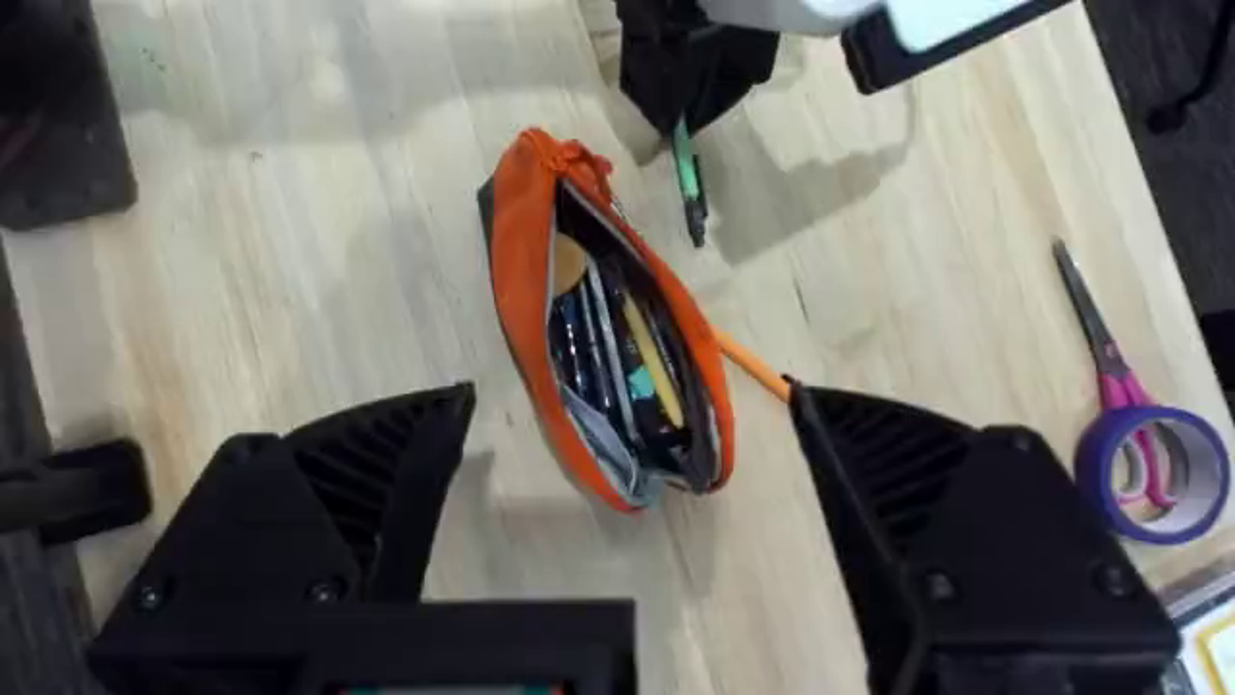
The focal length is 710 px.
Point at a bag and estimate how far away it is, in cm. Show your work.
Position in the image: (614, 350)
Endpoints: (525, 131), (672, 486)
Size in the image = √((672 - 525)² + (486 - 131)²) = 384 px
Real size ≈ 22.0 cm
Depth = focal length × real size / size in the image = 710 × 22.0 / 384 = 40.7 cm
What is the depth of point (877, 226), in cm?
50.2
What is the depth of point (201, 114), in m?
0.42
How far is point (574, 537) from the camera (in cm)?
43.2
